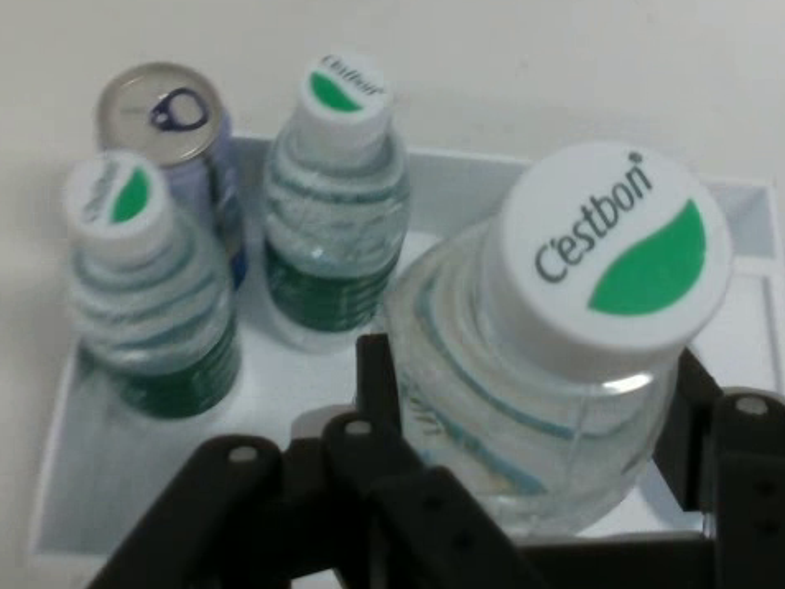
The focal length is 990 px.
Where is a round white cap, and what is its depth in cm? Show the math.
Position in the image: (608, 247)
Endpoints: (558, 372), (655, 153)
Size in the image = √((655 - 558)² + (372 - 153)²) = 240 px
Real size ≈ 3.6 cm
Distance from the camera = focal length · real size / size in the image = 990 · 3.6 / 240 = 14.8 cm
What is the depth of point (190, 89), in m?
0.388
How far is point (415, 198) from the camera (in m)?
0.478
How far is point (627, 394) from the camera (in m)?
0.155
